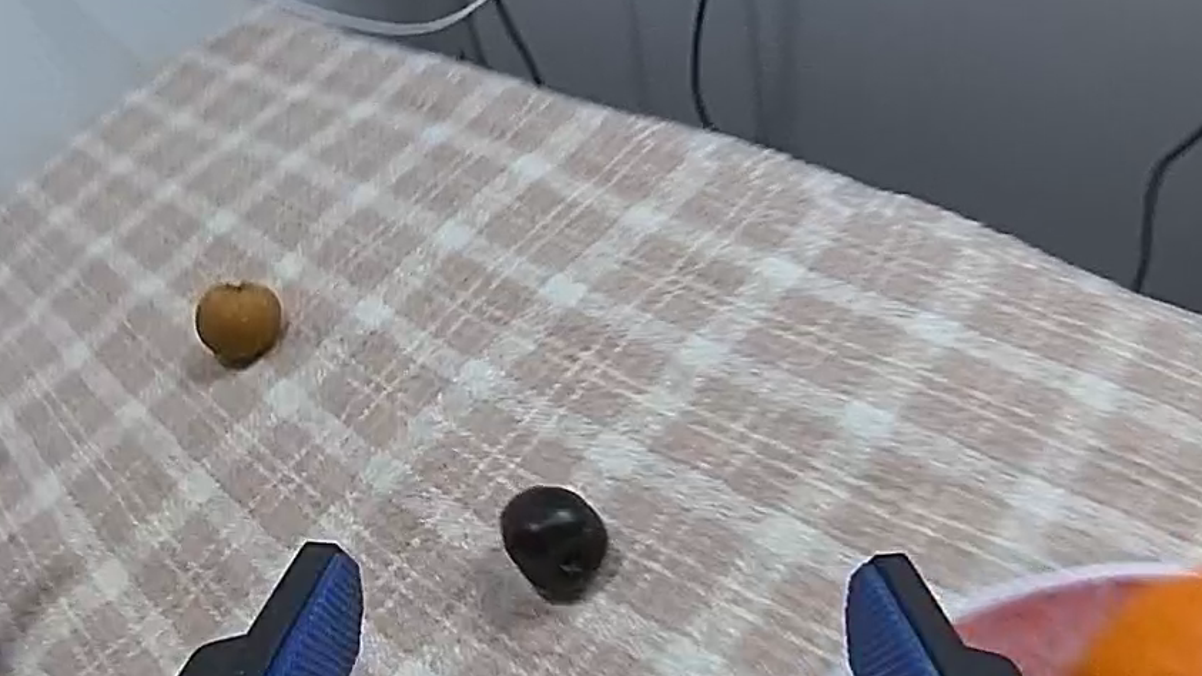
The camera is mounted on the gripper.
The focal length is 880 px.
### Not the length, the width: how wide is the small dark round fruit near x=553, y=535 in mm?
26 millimetres

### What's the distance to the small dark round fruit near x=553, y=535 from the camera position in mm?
189 millimetres

